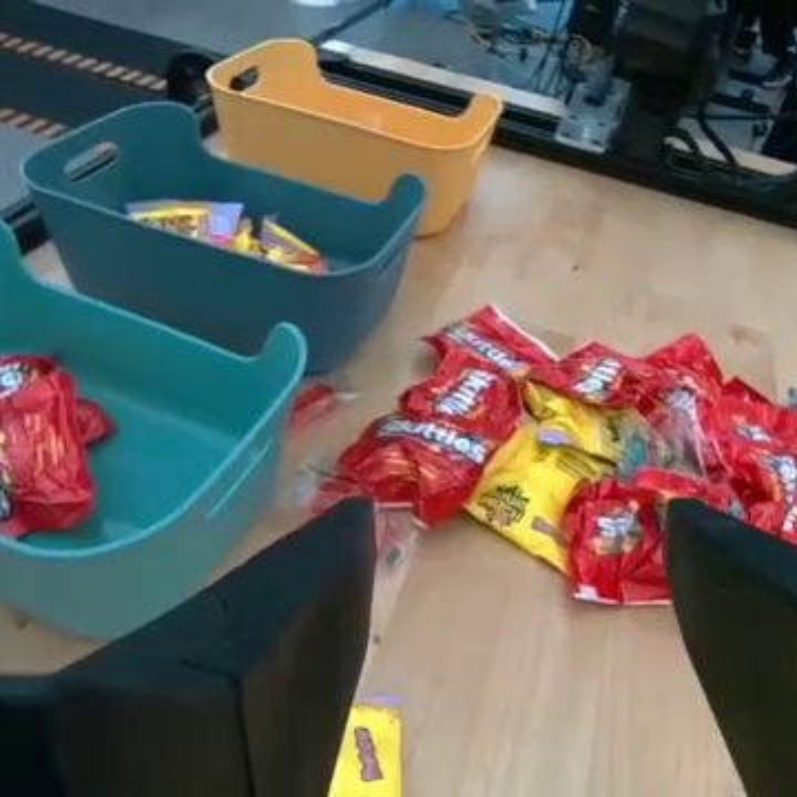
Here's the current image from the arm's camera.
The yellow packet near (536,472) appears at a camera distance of 0.368 m.
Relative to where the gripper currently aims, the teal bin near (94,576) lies 0.130 m left and 0.074 m down.
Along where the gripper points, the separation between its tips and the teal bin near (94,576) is 0.100 m.
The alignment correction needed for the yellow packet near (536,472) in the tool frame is 0.025 m right and 0.102 m down.
